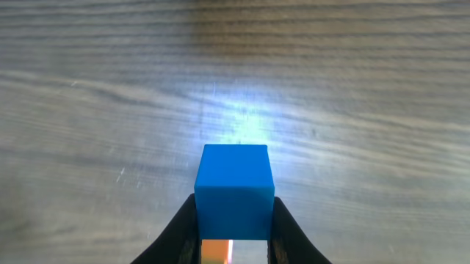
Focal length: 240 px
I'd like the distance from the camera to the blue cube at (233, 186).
0.076 meters
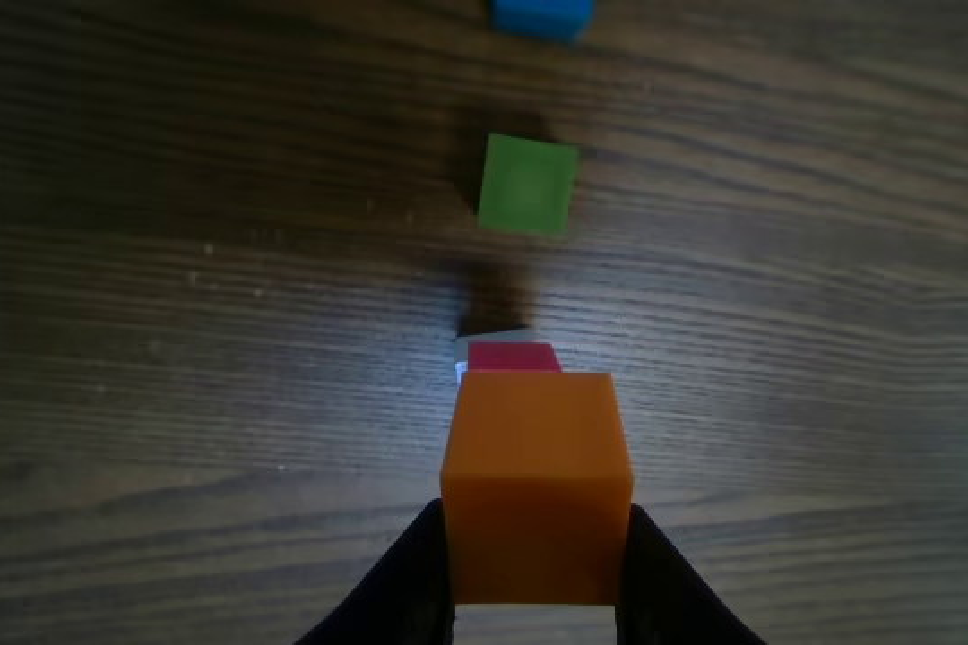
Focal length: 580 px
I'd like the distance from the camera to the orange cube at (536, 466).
0.080 meters
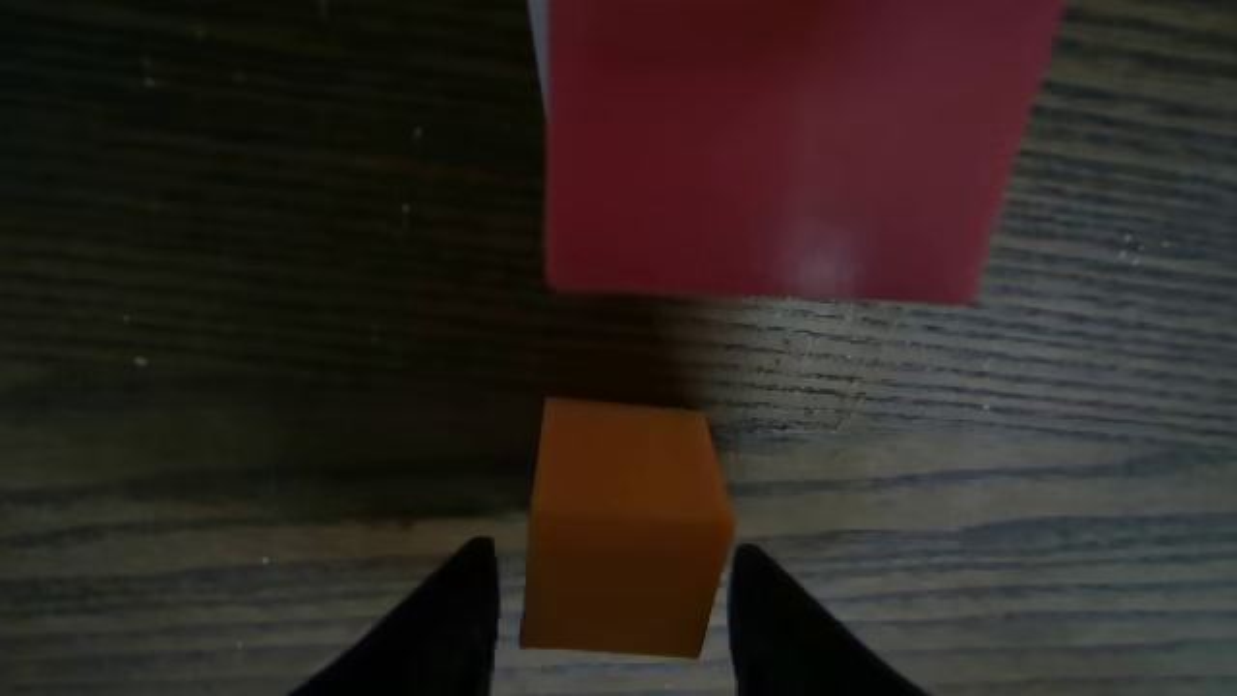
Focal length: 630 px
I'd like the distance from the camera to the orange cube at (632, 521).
0.078 meters
